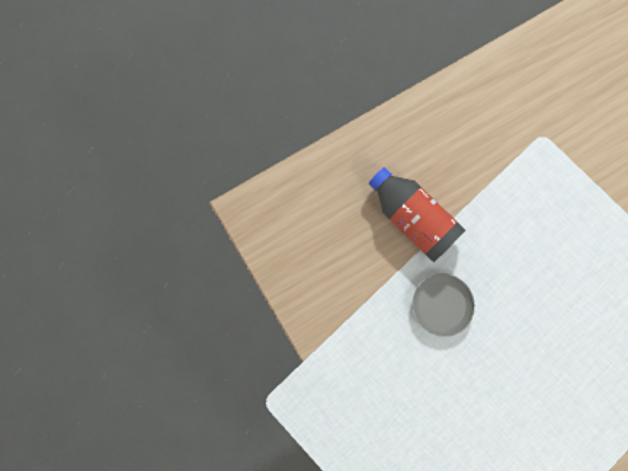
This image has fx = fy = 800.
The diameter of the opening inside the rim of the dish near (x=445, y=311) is 3 inches.
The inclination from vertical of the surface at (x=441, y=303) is 90 degrees.
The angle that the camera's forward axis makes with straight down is 10 degrees.
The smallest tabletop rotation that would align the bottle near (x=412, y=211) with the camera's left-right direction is 45 degrees.
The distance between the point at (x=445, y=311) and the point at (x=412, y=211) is 5 inches.
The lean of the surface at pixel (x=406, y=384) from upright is 90 degrees.
